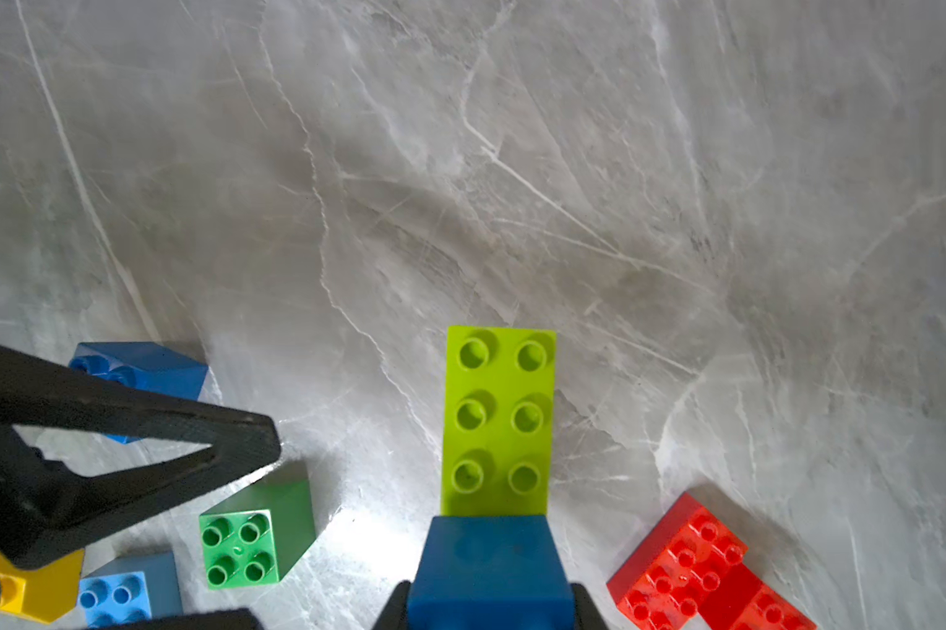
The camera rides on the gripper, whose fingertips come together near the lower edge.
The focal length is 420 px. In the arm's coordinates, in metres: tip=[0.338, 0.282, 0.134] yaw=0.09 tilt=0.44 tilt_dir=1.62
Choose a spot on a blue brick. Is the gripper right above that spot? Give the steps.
Blue brick: at (487, 552)
Going straight down, the gripper lands at: (493, 607)
Gap right in the picture: about -0.002 m
Gap up in the picture: about 0.011 m
Picture right, in the arm's axes = (cos(yaw), sin(yaw)) = (cos(0.09), sin(0.09)) = (0.996, 0.090)
Picture up, in the arm's axes = (-sin(yaw), cos(yaw)) = (-0.090, 0.996)
Move = gap right * picture right + gap up * picture up = -0.002 * (0.996, 0.090) + 0.011 * (-0.090, 0.996) = (-0.003, 0.011) m
Goal = tip + move = (0.338, 0.282) + (-0.003, 0.011) = (0.335, 0.293) m
Distance to move = sqrt((-0.003)^2 + 0.011^2) = 0.011 m
Lined up (within 0.02 m)? 0.011 < 0.02, so yes
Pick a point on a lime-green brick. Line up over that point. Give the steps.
Lime-green brick: at (500, 417)
Going straight down, the gripper lands at: (493, 607)
Gap right in the picture: about 0.001 m
Gap up in the picture: about 0.038 m
Picture right, in the arm's axes = (cos(yaw), sin(yaw)) = (cos(0.09), sin(0.09)) = (0.996, 0.090)
Picture up, in the arm's axes = (-sin(yaw), cos(yaw)) = (-0.090, 0.996)
Move = gap right * picture right + gap up * picture up = 0.001 * (0.996, 0.090) + 0.038 * (-0.090, 0.996) = (-0.002, 0.038) m
Goal = tip + move = (0.338, 0.282) + (-0.002, 0.038) = (0.336, 0.320) m
Distance to move = sqrt((-0.002)^2 + 0.038^2) = 0.038 m
Lined up before moving (within 0.02 m)? 0.038 >= 0.02, so no
